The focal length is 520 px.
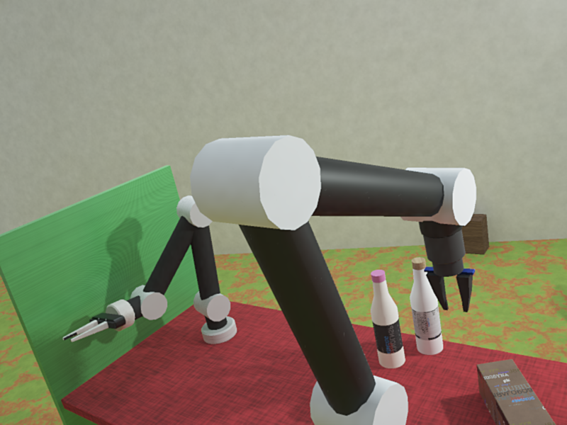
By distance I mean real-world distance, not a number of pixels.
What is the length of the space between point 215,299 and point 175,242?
19.4cm

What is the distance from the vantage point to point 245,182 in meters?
0.56

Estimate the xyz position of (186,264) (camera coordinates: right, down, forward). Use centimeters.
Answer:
(-31.5, 16.8, 167.9)

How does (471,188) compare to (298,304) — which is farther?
(471,188)

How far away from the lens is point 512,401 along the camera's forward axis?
92.8 cm

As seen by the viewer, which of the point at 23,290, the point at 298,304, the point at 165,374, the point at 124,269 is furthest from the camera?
the point at 124,269

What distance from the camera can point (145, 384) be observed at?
4.374ft

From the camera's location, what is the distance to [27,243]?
1267mm

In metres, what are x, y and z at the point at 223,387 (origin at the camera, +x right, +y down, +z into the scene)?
(-0.145, 0.423, 1.258)

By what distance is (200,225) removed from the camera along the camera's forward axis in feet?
4.45

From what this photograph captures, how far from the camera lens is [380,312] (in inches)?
45.37

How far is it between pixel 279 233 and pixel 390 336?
653 millimetres

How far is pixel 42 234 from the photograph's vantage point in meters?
1.30

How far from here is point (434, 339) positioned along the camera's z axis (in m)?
1.20

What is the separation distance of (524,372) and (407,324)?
157.2 cm

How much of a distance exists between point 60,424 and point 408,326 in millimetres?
1745
